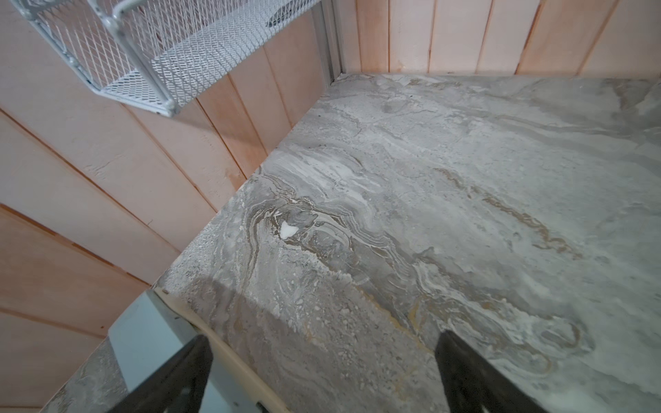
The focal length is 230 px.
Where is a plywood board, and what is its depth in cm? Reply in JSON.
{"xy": [460, 16], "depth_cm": 30.5}
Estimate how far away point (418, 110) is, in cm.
30.8
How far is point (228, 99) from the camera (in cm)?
32.0
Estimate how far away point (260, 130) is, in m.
0.37
